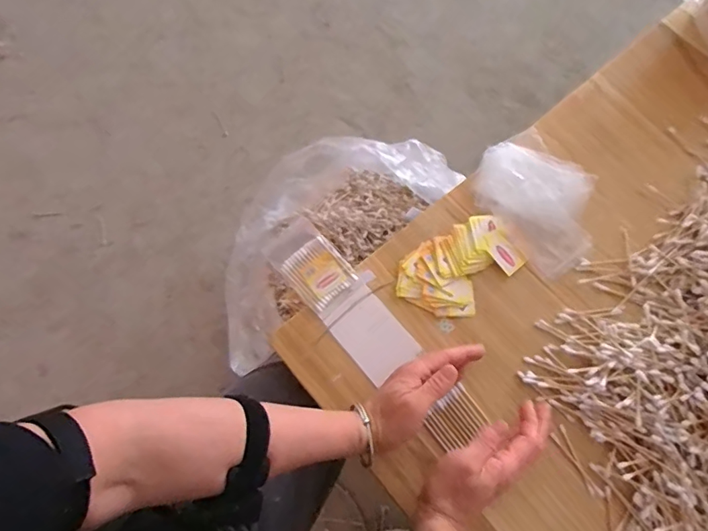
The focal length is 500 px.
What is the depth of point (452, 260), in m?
0.521
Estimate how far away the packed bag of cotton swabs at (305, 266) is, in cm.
54.3
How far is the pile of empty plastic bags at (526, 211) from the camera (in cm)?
54.1
